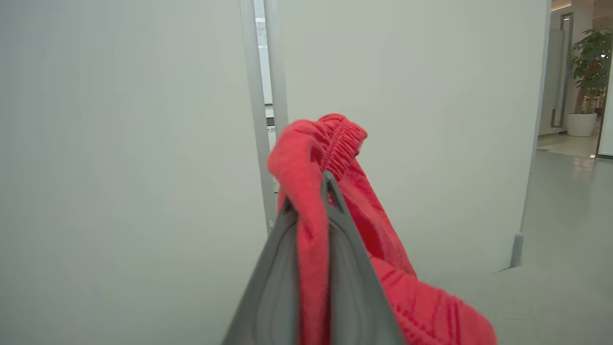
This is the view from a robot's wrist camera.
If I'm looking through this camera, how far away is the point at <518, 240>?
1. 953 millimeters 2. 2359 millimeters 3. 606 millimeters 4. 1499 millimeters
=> 1
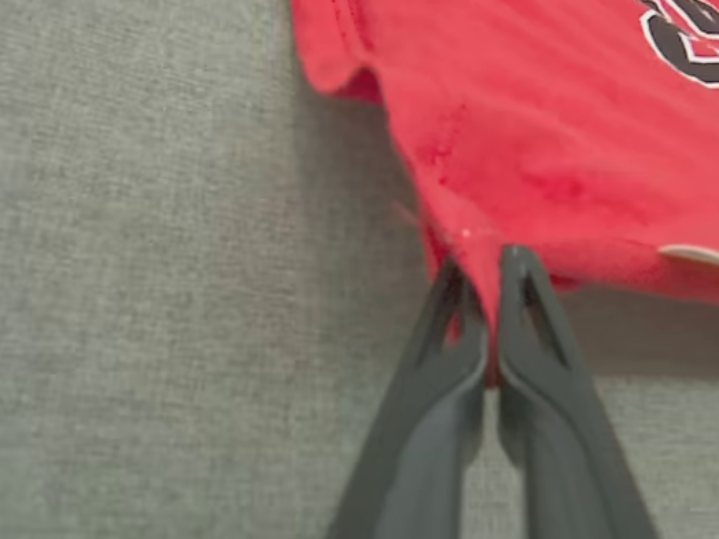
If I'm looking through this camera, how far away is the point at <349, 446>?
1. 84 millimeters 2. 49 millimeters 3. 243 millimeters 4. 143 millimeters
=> 4
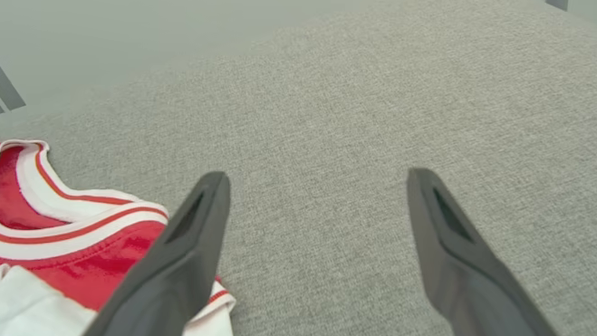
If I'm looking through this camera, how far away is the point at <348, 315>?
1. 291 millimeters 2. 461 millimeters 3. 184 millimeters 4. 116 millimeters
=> 3
